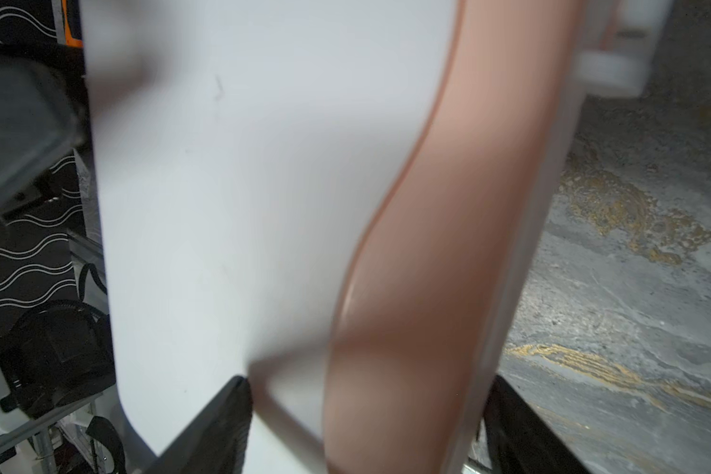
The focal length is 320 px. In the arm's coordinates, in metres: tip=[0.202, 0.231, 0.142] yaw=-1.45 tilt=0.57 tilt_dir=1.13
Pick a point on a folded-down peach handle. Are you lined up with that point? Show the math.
Folded-down peach handle: pixel (523, 36)
Spot straight below the gripper: (470, 263)
Offset right in the picture: about 0.035 m
Offset up in the picture: about 0.082 m
Picture right, in the arm's axes = (cos(yaw), sin(yaw)) = (cos(-1.45), sin(-1.45)) = (0.121, -0.993)
Picture up, in the arm's axes = (-sin(yaw), cos(yaw)) = (0.993, 0.121)
Move = offset right * picture right + offset up * picture up = 0.035 * (0.121, -0.993) + 0.082 * (0.993, 0.121) = (0.086, -0.025) m
Target = tip + move = (0.202, 0.231) + (0.086, -0.025) = (0.288, 0.206) m
Length of the move = sqrt(0.086^2 + (-0.025)^2) = 0.090 m
Lined up (within 0.02 m)? 0.090 >= 0.02, so no
